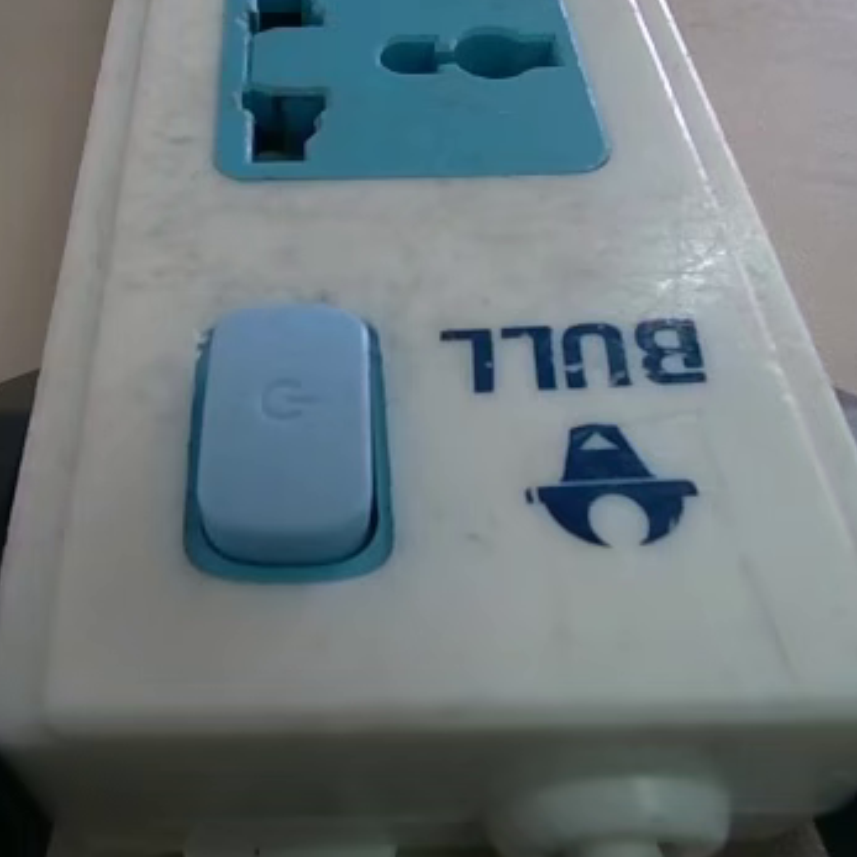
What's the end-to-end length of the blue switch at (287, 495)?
1.9 cm
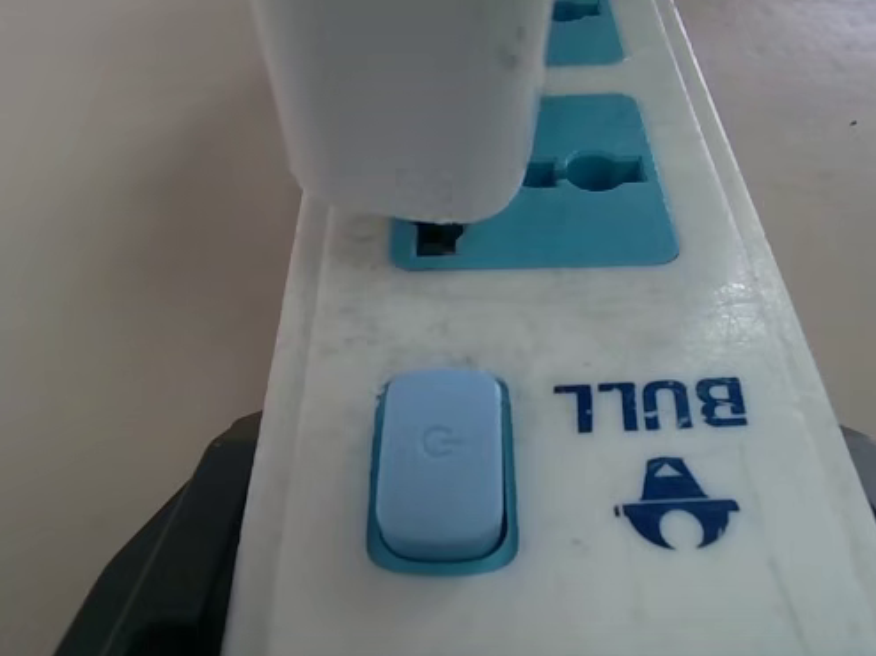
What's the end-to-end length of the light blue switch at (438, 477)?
1.8 cm
